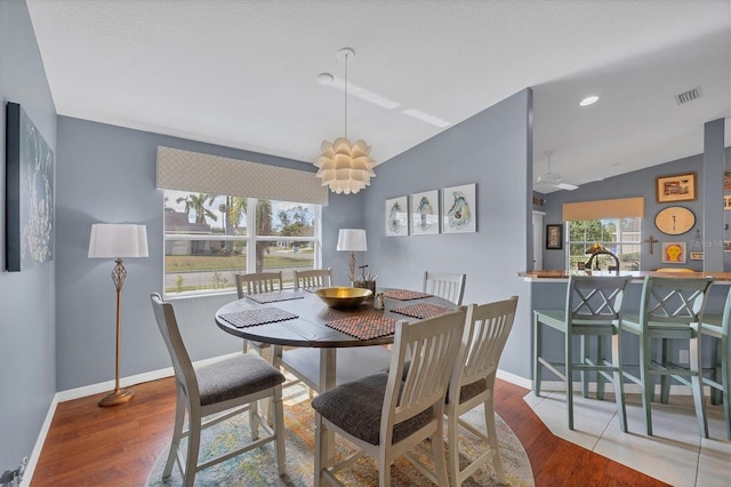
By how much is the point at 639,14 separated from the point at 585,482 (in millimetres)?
2806

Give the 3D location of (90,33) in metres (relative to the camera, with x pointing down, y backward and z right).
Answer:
(-1.20, -1.78, -1.58)

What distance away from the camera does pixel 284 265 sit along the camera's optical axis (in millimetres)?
3939

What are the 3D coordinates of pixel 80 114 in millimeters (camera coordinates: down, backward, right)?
(-1054, -2545, -2338)

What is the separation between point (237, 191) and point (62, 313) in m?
1.76

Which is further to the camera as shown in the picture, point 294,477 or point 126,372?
point 126,372

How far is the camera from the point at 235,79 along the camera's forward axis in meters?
2.33

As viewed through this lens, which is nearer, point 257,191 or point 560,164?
point 257,191

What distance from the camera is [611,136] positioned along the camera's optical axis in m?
4.10

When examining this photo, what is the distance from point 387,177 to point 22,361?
12.2 ft

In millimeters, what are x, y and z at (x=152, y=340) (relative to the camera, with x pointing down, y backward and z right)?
(901, -2895, -1988)

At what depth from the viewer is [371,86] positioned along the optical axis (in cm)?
257

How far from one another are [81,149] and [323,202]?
2377 millimetres

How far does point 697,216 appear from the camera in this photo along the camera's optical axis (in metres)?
5.37

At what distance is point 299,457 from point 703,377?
2.85m

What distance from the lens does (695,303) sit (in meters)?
2.18

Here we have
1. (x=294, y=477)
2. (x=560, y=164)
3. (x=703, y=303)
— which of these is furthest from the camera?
(x=560, y=164)

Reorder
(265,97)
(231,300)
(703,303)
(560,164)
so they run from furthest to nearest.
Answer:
(560,164) > (231,300) > (265,97) > (703,303)

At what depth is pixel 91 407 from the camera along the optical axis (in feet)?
7.92

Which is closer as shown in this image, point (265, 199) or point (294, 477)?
point (294, 477)

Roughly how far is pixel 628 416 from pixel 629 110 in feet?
9.96

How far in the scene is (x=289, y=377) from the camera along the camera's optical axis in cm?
315

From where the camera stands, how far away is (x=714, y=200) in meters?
3.51
